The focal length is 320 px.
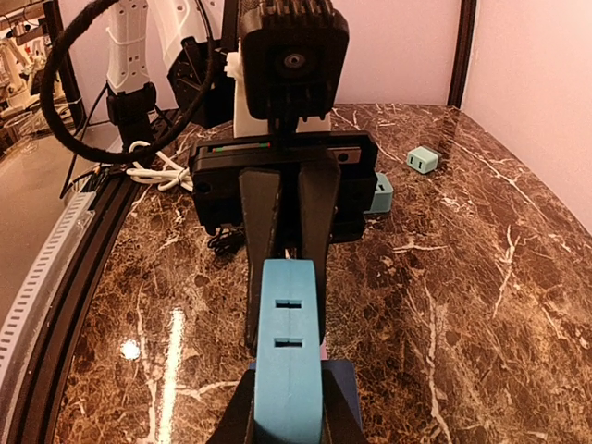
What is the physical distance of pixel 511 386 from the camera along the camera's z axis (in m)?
0.21

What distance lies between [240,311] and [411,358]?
164 millimetres

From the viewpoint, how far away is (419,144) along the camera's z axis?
1.776 ft

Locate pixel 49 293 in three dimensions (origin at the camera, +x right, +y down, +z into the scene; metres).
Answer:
(-0.285, 0.085, 0.300)

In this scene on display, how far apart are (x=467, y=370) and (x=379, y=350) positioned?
8.5 centimetres

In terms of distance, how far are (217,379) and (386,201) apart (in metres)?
0.28

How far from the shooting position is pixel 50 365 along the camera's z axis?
0.23 metres

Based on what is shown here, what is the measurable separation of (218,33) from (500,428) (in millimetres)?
413

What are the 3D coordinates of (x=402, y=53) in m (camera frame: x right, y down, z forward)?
(0.289, -0.424, 0.680)

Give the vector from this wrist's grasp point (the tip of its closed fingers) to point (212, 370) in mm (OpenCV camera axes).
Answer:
(-65, 74, 153)

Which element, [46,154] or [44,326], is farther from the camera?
[46,154]

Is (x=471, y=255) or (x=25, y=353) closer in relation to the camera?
(x=25, y=353)

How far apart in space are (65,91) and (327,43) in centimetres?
84.2

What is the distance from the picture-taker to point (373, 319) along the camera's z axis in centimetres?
28.0

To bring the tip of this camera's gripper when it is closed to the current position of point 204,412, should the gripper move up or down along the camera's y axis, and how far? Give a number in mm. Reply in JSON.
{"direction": "down", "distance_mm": 100}

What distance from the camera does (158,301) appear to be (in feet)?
0.99

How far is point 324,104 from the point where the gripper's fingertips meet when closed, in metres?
0.10

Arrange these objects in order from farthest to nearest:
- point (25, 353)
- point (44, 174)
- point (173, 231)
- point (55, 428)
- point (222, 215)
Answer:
point (44, 174) > point (173, 231) > point (25, 353) > point (55, 428) > point (222, 215)

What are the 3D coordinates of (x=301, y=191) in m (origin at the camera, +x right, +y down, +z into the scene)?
(0.006, -0.014, 0.139)

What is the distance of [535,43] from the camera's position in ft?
1.39

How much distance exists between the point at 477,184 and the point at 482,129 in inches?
10.29

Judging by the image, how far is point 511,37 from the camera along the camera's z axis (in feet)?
1.59

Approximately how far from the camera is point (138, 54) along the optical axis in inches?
15.83

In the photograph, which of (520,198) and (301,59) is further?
(520,198)

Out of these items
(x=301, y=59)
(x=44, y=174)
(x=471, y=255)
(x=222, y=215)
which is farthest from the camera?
(x=44, y=174)

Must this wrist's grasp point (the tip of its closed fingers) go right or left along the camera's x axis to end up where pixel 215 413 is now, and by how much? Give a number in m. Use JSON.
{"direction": "left", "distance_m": 0.058}

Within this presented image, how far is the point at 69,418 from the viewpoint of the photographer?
0.20m
